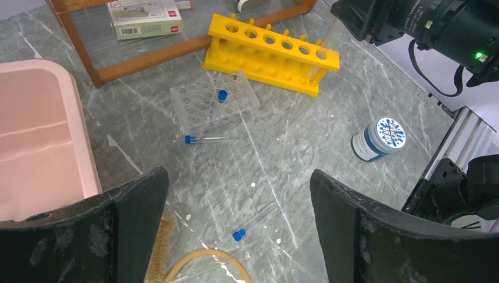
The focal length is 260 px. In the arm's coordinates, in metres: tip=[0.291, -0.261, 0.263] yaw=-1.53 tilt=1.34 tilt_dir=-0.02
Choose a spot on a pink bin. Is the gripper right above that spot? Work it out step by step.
Pink bin: pixel (49, 178)
Where the gripper would land: (203, 226)
Error right in the picture ≈ -0.215 m
Error up in the picture ≈ 0.053 m
Picture right, in the arm's axes = (cos(yaw), sin(yaw)) = (cos(-1.53), sin(-1.53)) = (0.041, -0.999)
Picture up, in the arm's axes = (-sin(yaw), cos(yaw)) = (0.999, 0.041)
Move = error right × picture right + error up × picture up = -0.215 × (0.041, -0.999) + 0.053 × (0.999, 0.041) = (0.044, 0.217) m
Target = tip + move = (0.291, -0.261) + (0.044, 0.217) = (0.335, -0.044) m
Distance to move = √(0.044² + 0.217²) = 0.221 m
Lined up (within 0.02 m)? 0.221 ≥ 0.02, so no
